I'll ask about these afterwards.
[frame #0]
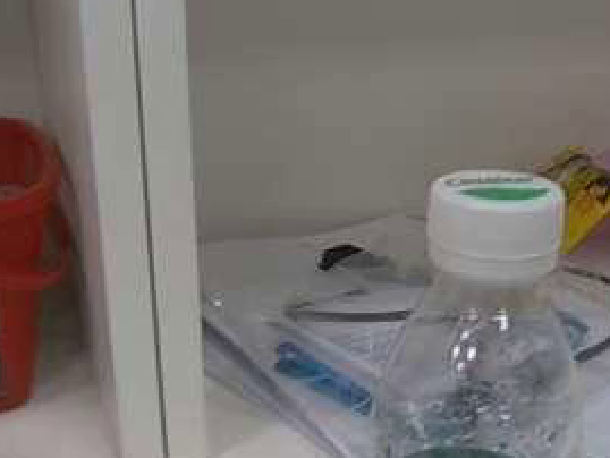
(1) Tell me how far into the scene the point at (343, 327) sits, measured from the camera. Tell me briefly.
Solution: Roughly 43 centimeters from the viewpoint.
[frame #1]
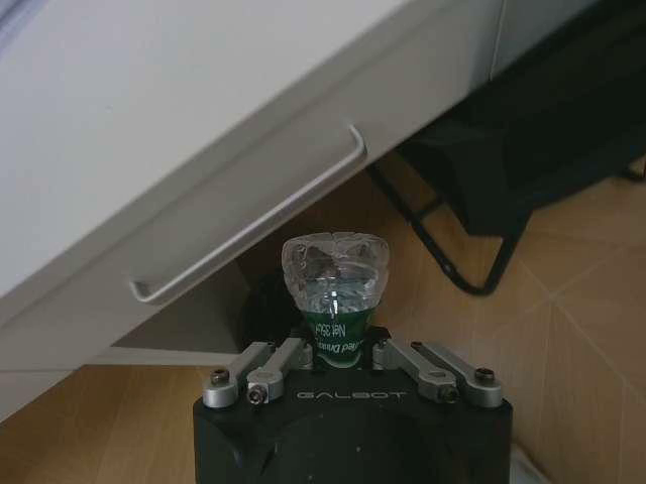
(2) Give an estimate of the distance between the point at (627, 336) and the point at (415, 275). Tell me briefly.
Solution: Approximately 46 centimeters.
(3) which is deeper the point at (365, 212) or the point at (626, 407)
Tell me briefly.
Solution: The point at (365, 212) is further away.
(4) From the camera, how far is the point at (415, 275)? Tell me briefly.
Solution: It's about 99 centimeters away.
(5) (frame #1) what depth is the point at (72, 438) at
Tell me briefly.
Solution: The depth is 106 centimeters.
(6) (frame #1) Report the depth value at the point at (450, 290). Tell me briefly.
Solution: Looks like 95 centimeters.
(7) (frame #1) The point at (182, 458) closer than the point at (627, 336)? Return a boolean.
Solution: false
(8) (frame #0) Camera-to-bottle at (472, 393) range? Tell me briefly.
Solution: Around 21 centimeters.
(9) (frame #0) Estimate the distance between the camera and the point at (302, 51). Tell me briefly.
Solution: The point at (302, 51) sits about 61 centimeters away.
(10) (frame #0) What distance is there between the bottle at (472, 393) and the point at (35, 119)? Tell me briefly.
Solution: Estimated: 42 centimeters.
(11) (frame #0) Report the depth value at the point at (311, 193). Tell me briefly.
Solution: Somewhere near 65 centimeters.
